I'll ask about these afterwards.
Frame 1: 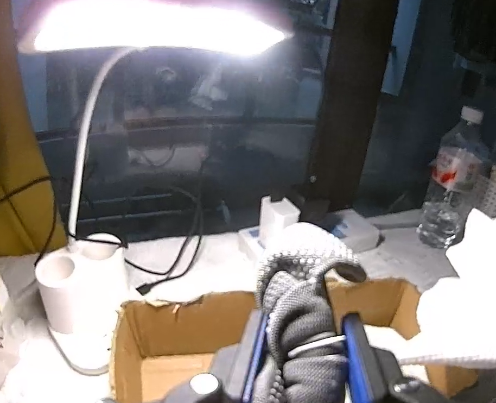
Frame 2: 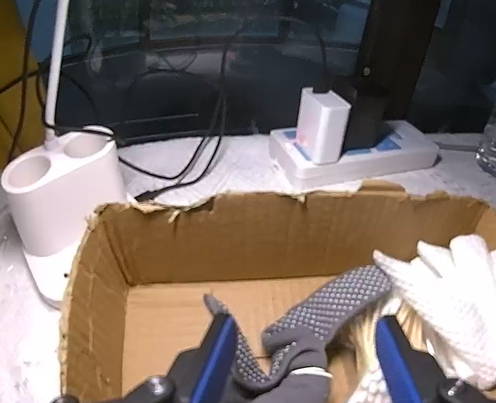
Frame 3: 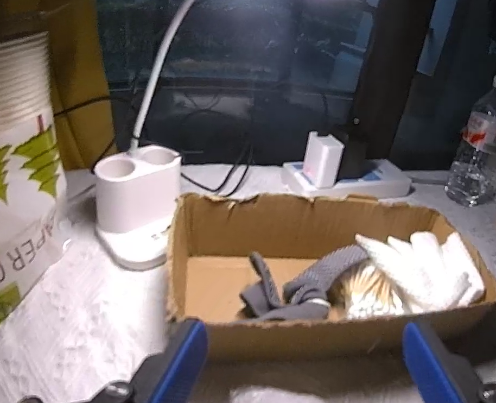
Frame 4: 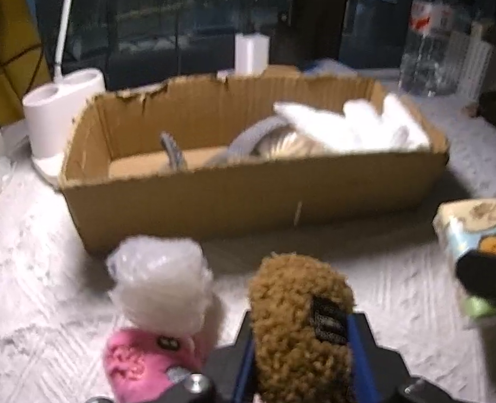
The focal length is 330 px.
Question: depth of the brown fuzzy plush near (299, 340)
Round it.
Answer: 9 cm.

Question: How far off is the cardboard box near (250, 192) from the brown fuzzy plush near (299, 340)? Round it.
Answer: 11 cm.

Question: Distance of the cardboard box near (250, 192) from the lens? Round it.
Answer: 19 cm.

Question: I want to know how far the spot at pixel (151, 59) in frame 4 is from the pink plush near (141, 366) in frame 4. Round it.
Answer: 45 cm.

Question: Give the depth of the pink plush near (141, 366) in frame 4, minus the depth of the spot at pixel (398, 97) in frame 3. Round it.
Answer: -39 cm.

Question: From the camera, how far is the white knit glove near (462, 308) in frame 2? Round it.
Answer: 14 cm.

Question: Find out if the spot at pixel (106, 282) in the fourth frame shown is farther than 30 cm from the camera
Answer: No.

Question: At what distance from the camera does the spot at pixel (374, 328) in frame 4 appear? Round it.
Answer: 17 cm.

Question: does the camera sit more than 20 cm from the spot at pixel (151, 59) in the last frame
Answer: Yes.

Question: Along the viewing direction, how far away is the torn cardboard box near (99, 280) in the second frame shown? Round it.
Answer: 16 cm.

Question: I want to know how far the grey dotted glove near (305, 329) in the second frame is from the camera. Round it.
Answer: 16 cm.

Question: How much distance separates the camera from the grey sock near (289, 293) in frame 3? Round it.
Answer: 26 cm.

